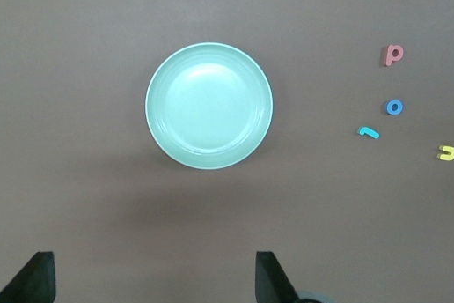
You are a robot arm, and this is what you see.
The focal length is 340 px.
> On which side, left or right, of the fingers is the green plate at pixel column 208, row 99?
right
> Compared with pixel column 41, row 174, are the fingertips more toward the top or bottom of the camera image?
bottom
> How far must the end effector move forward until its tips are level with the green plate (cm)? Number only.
39.2
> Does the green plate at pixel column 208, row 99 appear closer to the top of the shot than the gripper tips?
yes
